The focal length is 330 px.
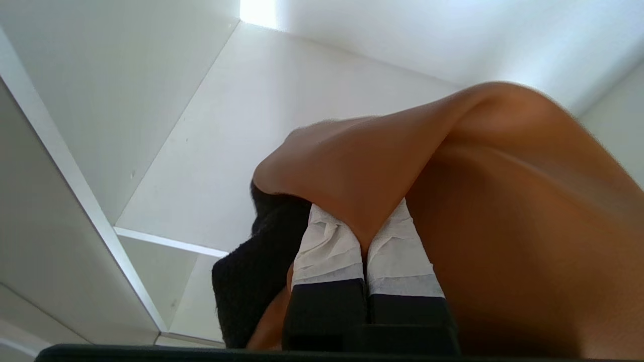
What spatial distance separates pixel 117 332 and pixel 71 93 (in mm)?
393

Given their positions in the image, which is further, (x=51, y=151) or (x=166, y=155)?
(x=166, y=155)

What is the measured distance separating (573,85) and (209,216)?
0.670 m

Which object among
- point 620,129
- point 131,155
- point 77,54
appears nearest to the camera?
point 77,54

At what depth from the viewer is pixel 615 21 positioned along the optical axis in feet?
1.664

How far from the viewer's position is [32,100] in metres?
0.223

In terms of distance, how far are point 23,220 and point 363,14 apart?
0.535 meters

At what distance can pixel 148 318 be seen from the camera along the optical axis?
58.6 cm

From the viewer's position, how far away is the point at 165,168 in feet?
1.322

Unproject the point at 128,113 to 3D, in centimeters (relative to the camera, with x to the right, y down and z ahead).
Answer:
(-19.7, -7.3, 32.7)

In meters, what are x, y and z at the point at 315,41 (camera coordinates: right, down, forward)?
(-0.015, -0.266, 0.600)

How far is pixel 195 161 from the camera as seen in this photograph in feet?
1.366

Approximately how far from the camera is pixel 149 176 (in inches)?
15.45

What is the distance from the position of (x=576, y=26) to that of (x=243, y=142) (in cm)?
55.8

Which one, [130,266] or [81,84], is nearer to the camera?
[81,84]

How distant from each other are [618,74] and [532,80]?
134 millimetres

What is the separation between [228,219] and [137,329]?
1.103ft

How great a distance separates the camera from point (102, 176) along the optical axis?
31.6cm

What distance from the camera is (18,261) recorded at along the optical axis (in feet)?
0.853

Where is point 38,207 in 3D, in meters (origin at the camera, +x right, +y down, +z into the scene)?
(-0.234, 0.018, 0.264)

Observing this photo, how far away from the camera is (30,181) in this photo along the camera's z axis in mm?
248

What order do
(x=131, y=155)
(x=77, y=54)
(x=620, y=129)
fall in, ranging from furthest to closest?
(x=620, y=129) → (x=131, y=155) → (x=77, y=54)
